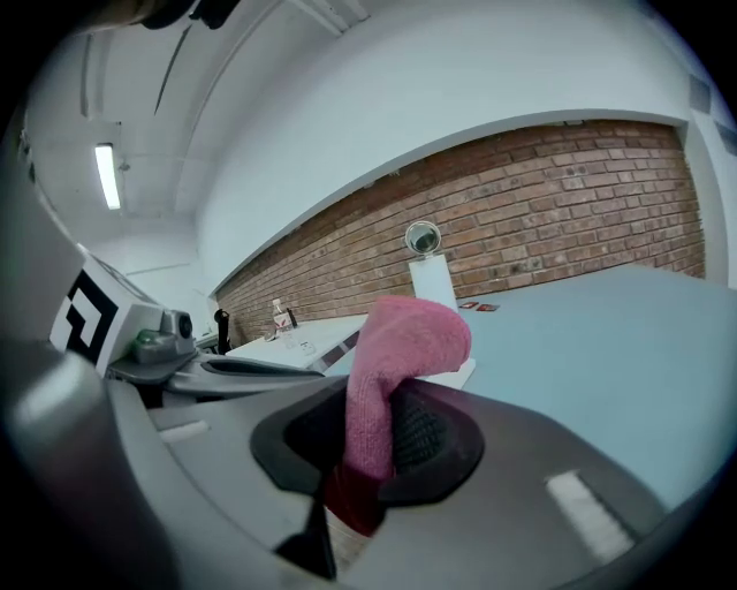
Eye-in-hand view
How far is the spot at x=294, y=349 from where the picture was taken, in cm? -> The spot at x=294, y=349 sits about 67.5cm away.
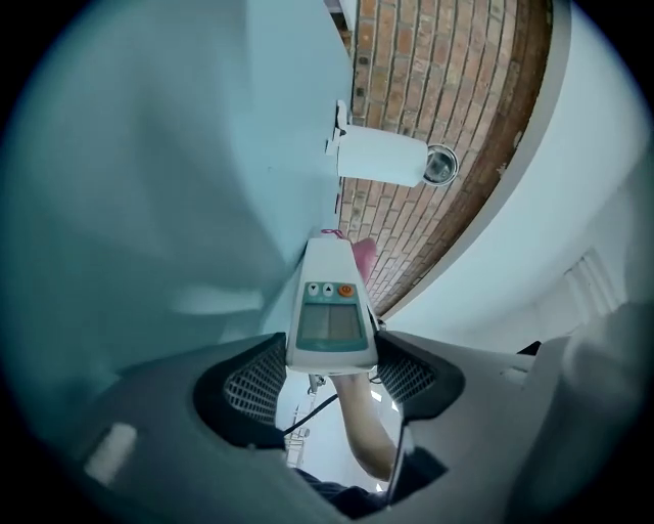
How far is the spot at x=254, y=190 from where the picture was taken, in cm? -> The spot at x=254, y=190 sits about 7.8cm away.
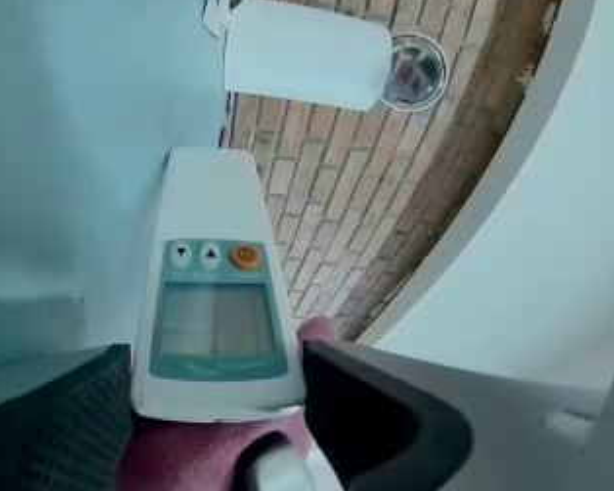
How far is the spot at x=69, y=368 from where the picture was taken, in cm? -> The spot at x=69, y=368 sits about 5.6cm away.
